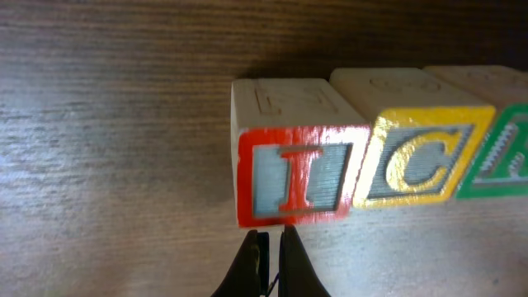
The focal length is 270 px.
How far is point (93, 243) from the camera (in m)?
0.11
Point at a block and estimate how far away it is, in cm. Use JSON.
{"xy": [431, 119], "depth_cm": 5.9}
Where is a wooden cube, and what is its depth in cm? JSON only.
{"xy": [496, 178], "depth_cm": 7.3}
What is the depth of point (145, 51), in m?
0.07
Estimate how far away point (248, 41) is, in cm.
7.4
